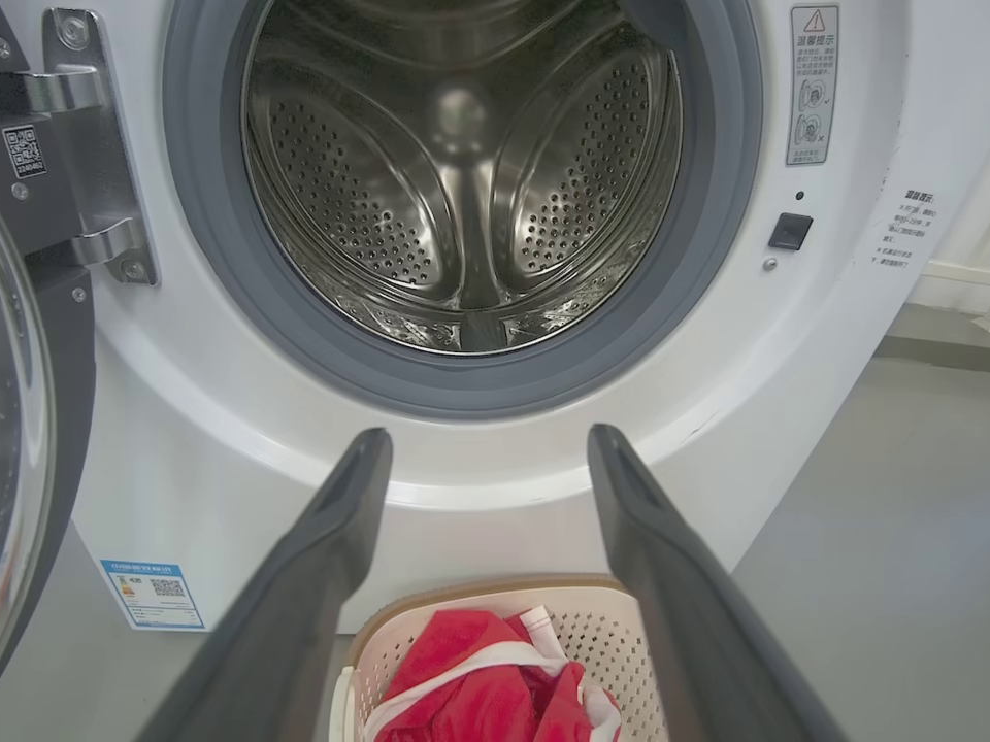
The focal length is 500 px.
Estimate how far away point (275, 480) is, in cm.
39.1
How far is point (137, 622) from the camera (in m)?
0.480
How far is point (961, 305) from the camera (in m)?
1.323
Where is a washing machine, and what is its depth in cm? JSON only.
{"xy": [237, 230], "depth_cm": 30.5}
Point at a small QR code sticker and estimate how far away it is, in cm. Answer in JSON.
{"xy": [22, 137], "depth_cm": 21.0}
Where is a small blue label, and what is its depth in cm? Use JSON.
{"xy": [151, 588], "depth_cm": 45.1}
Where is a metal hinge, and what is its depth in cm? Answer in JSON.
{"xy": [63, 94], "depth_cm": 23.0}
